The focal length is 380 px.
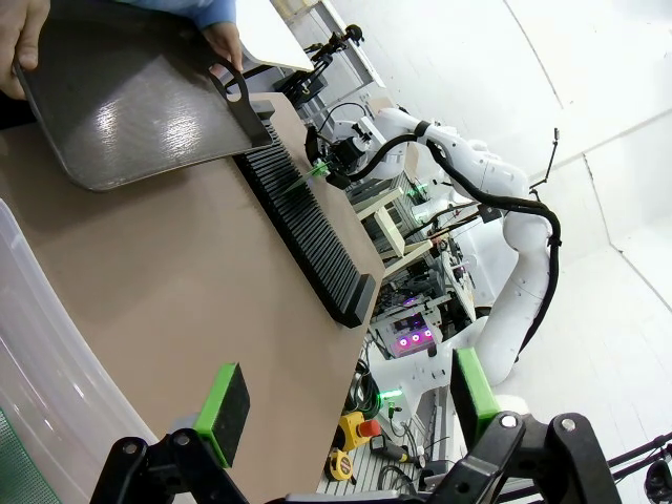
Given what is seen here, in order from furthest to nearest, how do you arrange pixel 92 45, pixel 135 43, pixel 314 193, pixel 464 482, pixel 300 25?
pixel 300 25
pixel 314 193
pixel 135 43
pixel 92 45
pixel 464 482

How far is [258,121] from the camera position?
0.606 metres

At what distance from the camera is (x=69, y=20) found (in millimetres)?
312

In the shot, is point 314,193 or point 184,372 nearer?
point 184,372

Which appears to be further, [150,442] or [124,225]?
[124,225]

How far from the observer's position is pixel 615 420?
6.951ft

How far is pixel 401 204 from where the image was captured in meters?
2.429

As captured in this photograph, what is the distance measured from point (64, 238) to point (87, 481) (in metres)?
0.232

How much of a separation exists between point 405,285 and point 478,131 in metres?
1.937

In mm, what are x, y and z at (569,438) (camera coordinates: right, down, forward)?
(64, 49, 82)

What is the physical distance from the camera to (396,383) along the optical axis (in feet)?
3.190

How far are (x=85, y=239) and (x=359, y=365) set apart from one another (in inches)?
31.44

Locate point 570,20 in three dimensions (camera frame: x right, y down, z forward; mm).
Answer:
(2452, -2474, 2875)

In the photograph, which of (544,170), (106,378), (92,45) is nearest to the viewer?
(106,378)

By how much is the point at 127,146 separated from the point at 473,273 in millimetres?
2533

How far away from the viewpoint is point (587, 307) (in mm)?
3303

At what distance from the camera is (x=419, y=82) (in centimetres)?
366.9

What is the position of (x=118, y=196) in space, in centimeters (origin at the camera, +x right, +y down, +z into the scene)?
(-25.7, -7.2, 39.6)

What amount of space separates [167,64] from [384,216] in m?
1.817

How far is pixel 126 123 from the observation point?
0.358 metres

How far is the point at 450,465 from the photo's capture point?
1.090 m

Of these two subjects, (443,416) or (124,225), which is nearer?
(124,225)

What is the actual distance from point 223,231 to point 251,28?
834 millimetres
